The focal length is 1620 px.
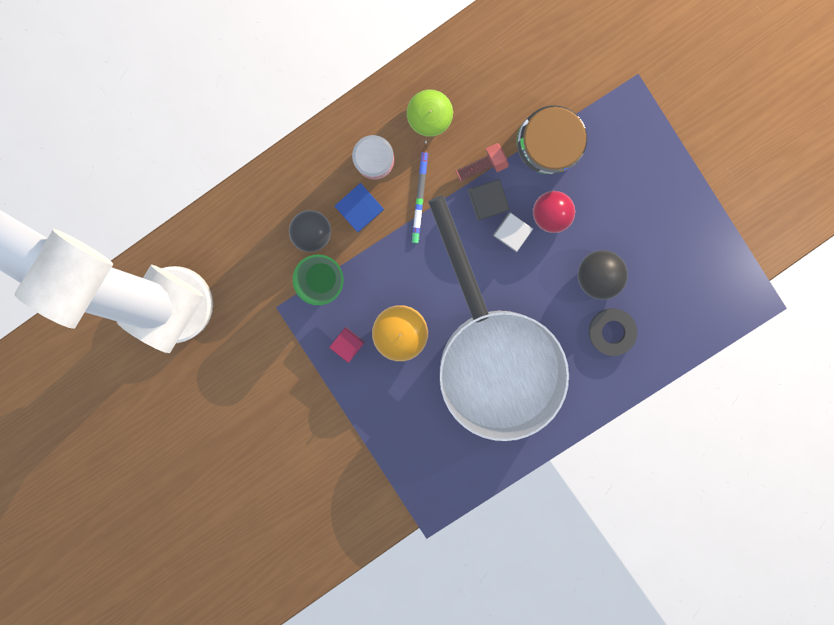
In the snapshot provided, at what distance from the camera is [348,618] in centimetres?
290.3

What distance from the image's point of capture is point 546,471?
2.892 m

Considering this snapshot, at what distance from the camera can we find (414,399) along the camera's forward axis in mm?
2228

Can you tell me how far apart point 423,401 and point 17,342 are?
56.1 centimetres

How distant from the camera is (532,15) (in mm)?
2204

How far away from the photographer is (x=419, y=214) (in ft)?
7.238

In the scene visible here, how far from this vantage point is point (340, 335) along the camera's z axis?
7.181 feet

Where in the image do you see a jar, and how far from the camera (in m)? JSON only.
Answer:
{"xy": [551, 140], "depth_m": 2.115}

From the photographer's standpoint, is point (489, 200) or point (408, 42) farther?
point (408, 42)

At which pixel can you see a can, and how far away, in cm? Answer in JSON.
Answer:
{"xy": [373, 157], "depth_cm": 207.9}

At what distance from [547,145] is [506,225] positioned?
129mm

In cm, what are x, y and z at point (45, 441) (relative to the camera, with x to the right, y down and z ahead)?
(-51.1, 17.7, 223.0)

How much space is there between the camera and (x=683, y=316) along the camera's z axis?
2225 mm

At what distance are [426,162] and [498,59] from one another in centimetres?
17.1

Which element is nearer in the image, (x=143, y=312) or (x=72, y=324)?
(x=72, y=324)

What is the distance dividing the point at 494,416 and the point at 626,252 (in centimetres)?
28.8

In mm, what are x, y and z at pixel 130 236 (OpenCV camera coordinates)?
(-505, -134, 2865)

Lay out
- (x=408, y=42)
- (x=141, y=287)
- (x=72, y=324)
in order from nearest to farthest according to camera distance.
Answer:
(x=72, y=324) → (x=141, y=287) → (x=408, y=42)

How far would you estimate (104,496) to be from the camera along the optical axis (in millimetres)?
2234
